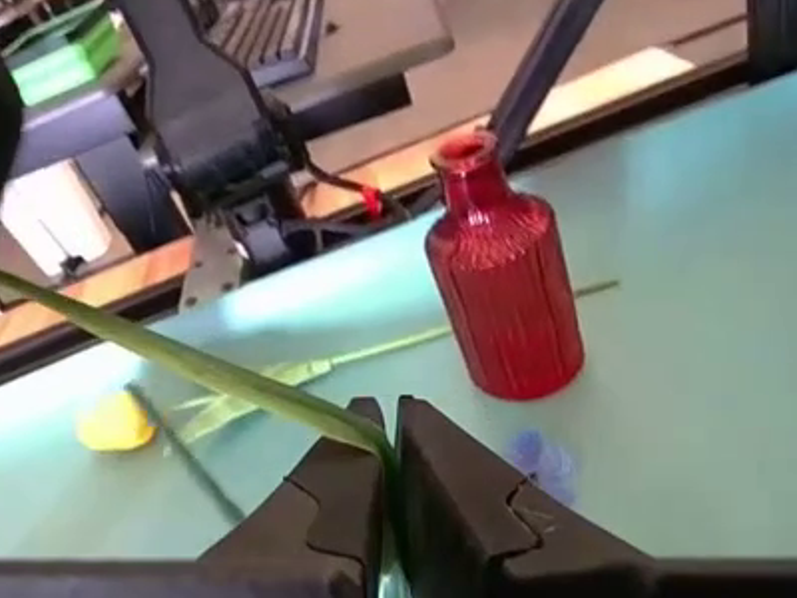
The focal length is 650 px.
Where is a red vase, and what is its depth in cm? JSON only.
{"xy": [493, 244], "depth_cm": 28.0}
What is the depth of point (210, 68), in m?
0.39
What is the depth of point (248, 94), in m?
0.40
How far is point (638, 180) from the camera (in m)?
0.40
